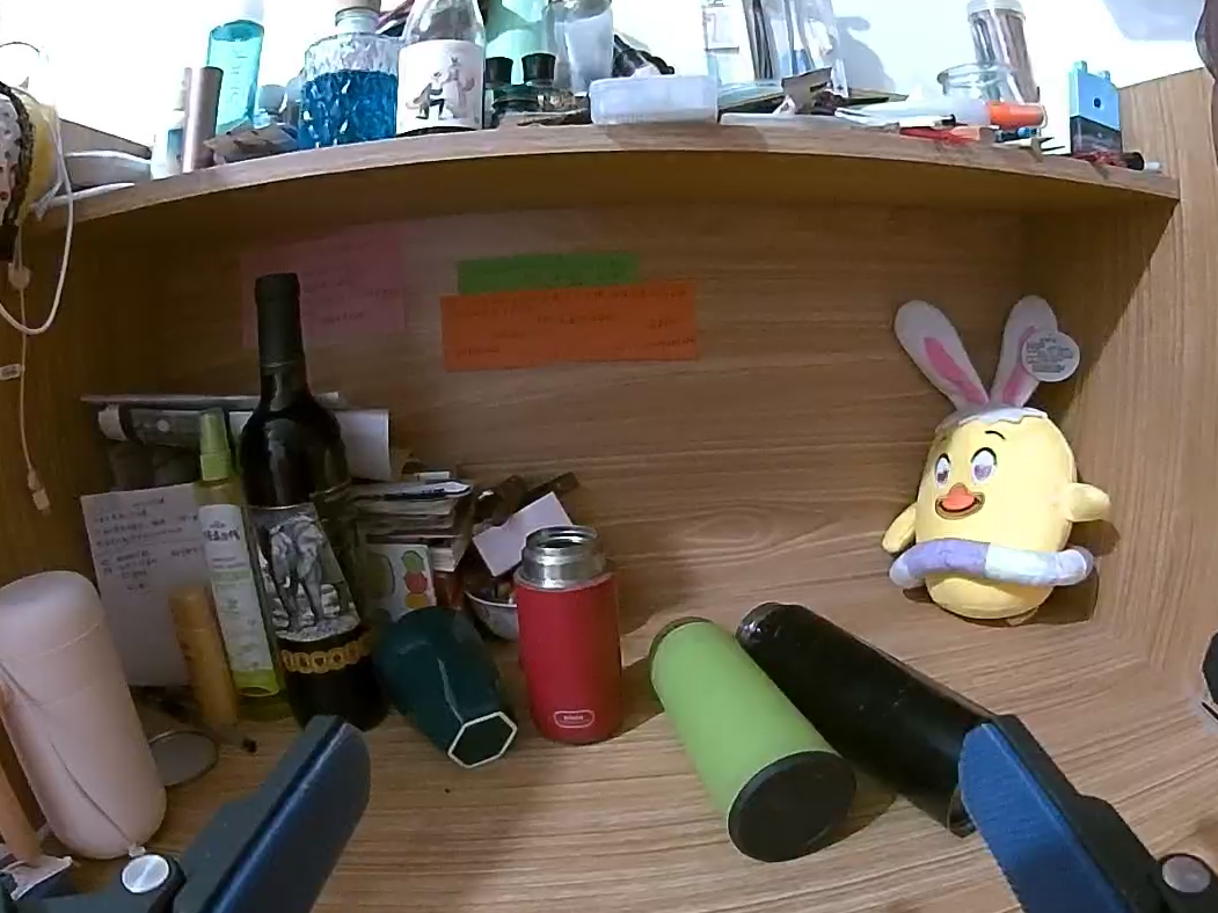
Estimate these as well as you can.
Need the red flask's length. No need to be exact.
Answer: 13 cm
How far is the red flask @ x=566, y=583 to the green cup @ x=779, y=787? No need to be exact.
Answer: 17 cm
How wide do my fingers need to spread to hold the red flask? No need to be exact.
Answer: 6 cm
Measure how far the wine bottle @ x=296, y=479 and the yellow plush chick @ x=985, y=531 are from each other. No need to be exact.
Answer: 48 cm
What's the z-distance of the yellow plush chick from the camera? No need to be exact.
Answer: 51 cm
